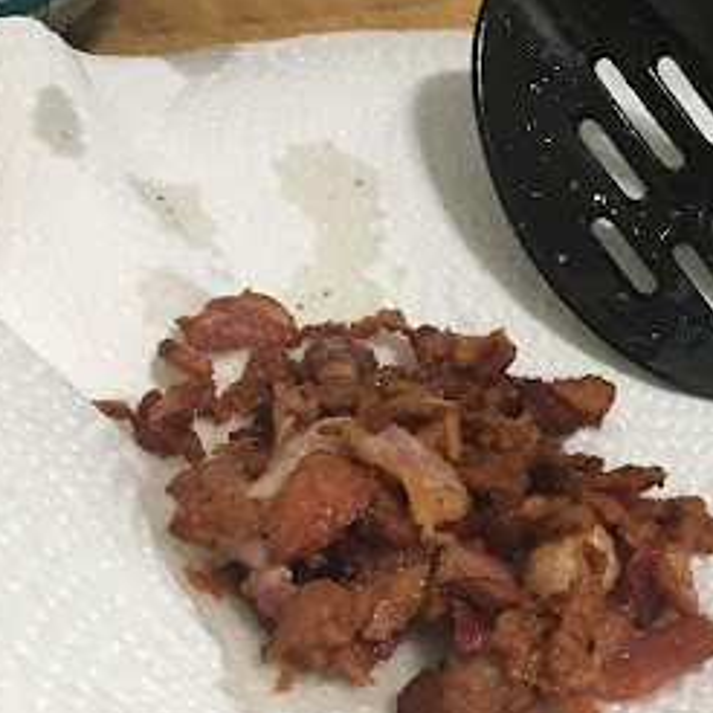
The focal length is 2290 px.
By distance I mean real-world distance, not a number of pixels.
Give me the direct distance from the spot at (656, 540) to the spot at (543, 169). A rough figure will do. 4 inches.
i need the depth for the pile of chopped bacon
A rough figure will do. 17 inches.
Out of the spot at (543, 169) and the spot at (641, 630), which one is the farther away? The spot at (543, 169).
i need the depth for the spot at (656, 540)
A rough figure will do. 17 inches.
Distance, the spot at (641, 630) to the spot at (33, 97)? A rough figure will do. 7 inches.
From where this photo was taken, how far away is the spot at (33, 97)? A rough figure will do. 19 inches.
